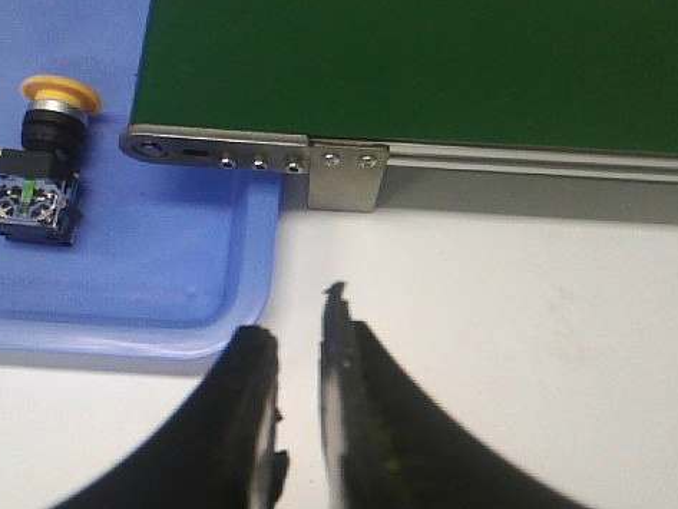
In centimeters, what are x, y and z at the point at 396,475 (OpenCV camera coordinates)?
(0.6, 2.2, 7.2)

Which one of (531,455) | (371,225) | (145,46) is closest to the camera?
(145,46)

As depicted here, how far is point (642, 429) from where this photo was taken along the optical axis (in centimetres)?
33.0

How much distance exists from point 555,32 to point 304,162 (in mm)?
125

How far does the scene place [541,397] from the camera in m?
0.332

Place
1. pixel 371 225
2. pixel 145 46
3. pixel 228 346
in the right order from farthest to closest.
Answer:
pixel 371 225
pixel 145 46
pixel 228 346

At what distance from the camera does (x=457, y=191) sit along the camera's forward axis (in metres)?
0.360

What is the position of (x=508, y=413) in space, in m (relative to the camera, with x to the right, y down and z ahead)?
(0.076, 0.071, 0.329)

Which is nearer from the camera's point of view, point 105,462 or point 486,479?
point 486,479

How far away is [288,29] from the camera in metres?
0.305

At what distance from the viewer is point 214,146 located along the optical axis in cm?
28.9

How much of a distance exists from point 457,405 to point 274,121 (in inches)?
5.99

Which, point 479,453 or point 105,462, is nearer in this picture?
point 479,453

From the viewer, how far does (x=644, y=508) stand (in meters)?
0.320

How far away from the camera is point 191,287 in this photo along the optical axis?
335 millimetres

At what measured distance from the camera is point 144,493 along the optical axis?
0.068 meters

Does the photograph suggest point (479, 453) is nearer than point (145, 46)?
Yes

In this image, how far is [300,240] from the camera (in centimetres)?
34.7

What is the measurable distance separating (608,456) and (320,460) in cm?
12.7

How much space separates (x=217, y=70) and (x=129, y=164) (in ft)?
0.275

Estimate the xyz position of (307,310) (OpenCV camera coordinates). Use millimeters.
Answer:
(-15, 26, 336)

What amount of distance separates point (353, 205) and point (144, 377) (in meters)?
0.127
